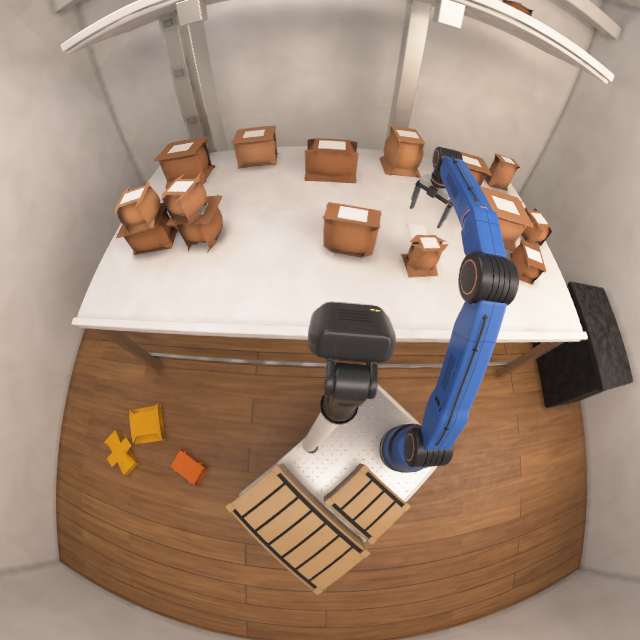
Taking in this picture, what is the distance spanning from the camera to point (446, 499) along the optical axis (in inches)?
46.89

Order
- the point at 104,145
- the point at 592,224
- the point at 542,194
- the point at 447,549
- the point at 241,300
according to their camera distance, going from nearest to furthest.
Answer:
the point at 241,300
the point at 447,549
the point at 592,224
the point at 104,145
the point at 542,194

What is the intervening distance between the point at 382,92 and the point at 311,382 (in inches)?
82.65

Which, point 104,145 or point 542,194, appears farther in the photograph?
point 542,194

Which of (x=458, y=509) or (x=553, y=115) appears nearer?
(x=458, y=509)

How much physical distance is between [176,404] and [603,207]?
3205mm

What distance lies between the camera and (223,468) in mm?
1276

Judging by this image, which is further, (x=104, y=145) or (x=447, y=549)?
(x=104, y=145)

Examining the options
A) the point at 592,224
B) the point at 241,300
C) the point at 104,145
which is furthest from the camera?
the point at 104,145

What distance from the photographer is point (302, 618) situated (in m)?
0.861

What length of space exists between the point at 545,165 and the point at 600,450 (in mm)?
2430

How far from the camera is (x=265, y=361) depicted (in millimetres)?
1417

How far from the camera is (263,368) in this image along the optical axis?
1.543m

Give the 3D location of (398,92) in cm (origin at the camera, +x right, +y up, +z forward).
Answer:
(45.7, 132.5, 117.6)

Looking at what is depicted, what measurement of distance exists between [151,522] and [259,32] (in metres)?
3.158

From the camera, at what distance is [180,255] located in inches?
40.68

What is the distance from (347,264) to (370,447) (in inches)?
30.69

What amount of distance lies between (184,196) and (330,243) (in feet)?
1.840

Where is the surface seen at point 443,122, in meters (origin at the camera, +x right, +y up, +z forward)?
(0.997, 1.595, 1.670)

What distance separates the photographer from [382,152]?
1.418 m

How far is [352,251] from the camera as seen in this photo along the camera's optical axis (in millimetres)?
987

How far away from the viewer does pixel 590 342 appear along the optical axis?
1027mm

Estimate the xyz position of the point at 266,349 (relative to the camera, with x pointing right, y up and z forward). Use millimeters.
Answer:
(-315, -174, 1596)
